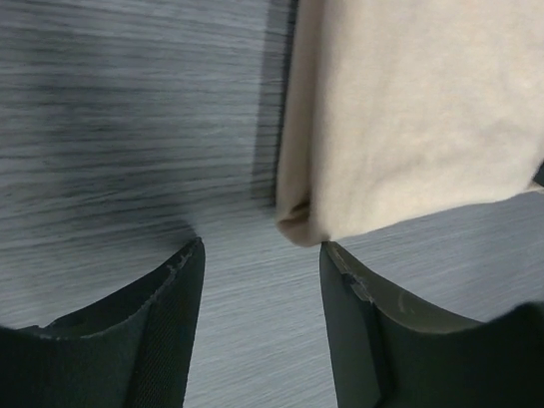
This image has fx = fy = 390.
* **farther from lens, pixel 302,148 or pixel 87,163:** pixel 302,148
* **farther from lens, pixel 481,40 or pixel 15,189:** pixel 481,40
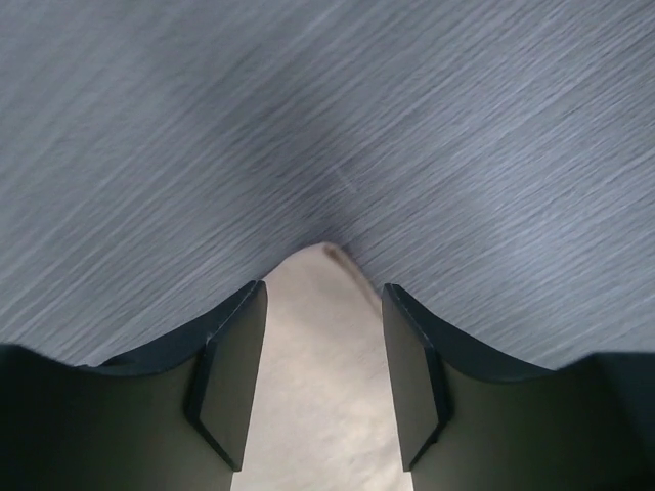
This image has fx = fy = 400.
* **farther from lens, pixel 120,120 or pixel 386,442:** pixel 386,442
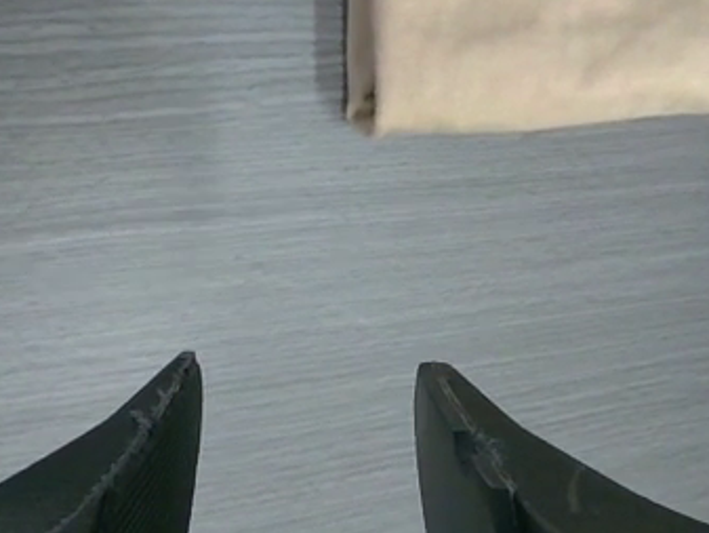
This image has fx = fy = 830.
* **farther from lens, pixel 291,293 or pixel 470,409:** pixel 291,293
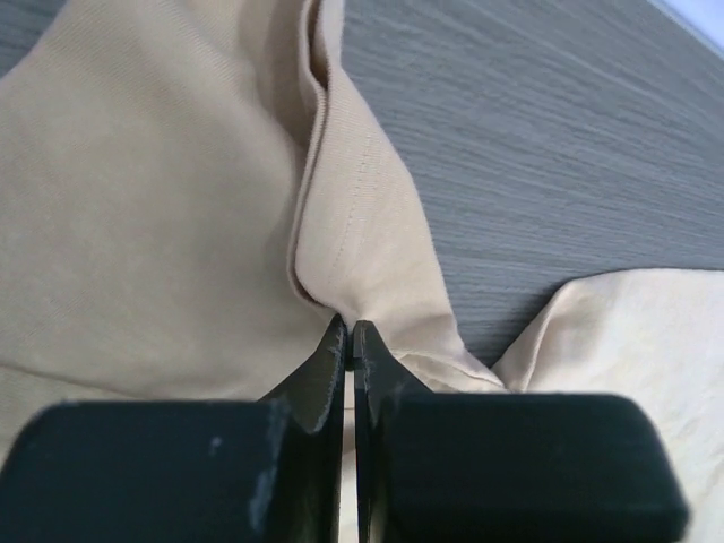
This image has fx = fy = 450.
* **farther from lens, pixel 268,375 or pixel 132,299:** pixel 268,375
